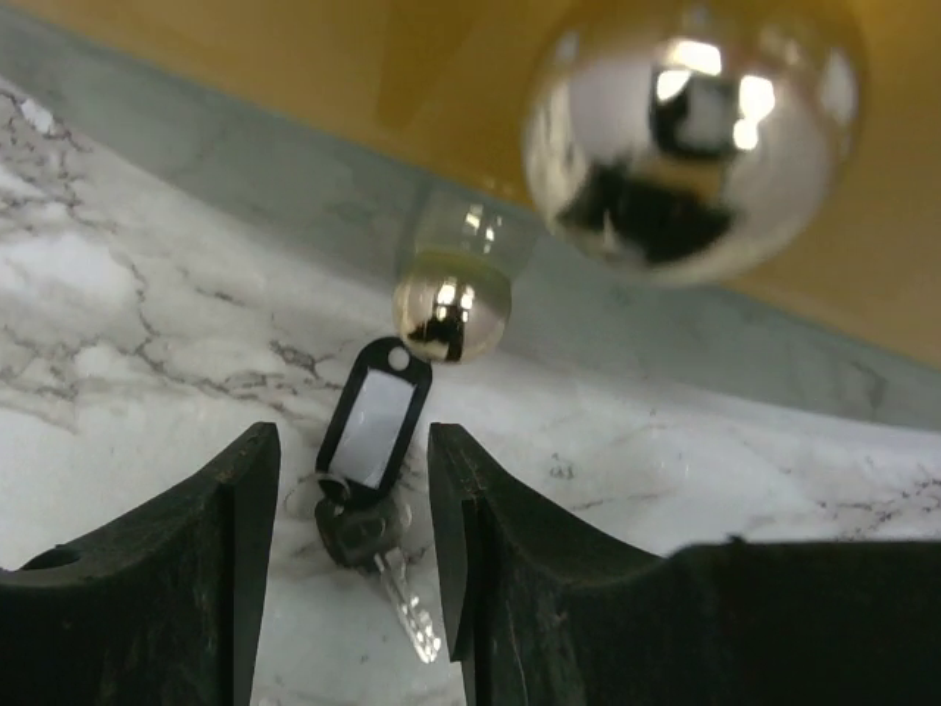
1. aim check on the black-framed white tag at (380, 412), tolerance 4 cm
yes
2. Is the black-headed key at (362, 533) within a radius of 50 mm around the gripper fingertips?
yes
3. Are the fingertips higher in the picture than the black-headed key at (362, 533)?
yes
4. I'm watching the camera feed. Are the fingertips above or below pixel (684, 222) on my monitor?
below
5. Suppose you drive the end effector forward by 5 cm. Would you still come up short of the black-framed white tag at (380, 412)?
no
